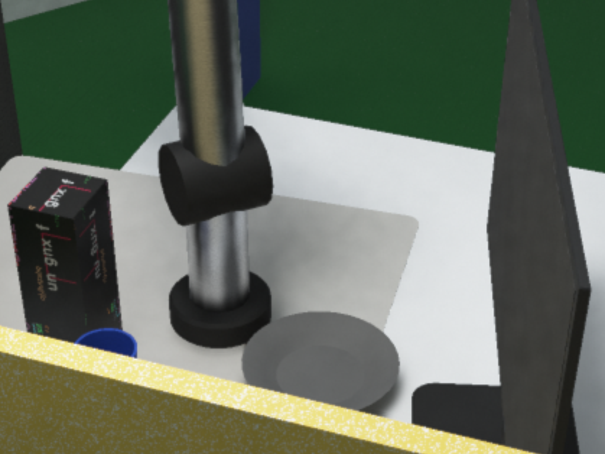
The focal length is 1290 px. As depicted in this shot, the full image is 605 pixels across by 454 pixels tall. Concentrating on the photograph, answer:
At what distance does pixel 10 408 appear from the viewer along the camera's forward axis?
2.557 ft

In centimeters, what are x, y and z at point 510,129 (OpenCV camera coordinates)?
(20.2, -9.5, 124.9)

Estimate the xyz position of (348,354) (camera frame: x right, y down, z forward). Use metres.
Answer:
(0.051, 0.141, 1.416)

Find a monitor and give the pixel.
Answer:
(526,263)

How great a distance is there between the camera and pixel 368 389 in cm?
136.3

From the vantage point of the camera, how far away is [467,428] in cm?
131.7

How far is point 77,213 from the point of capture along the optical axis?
126.4 cm

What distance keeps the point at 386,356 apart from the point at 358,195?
343mm

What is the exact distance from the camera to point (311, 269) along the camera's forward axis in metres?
1.550

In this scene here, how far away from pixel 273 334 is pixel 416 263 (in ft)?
0.765

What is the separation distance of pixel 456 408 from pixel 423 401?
1.41 inches

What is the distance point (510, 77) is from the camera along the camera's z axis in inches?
50.03

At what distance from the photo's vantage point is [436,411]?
1338mm

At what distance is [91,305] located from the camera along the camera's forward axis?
133.7 centimetres

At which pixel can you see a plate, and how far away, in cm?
(322,359), 141.0 cm
